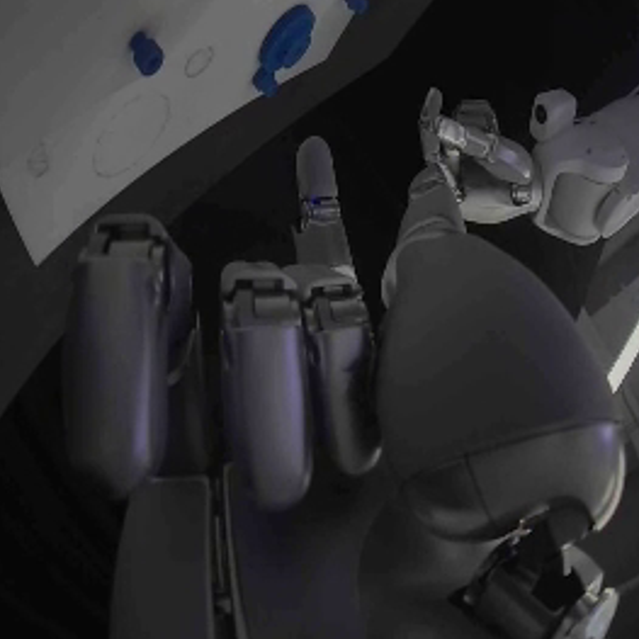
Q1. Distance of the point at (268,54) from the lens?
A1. 240 millimeters

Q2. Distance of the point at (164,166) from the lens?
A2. 276 millimeters

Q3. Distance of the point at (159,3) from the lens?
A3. 111 millimeters

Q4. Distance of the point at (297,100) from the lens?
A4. 450 millimeters

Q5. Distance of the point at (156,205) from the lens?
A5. 321 millimeters

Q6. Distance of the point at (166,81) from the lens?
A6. 181 millimeters

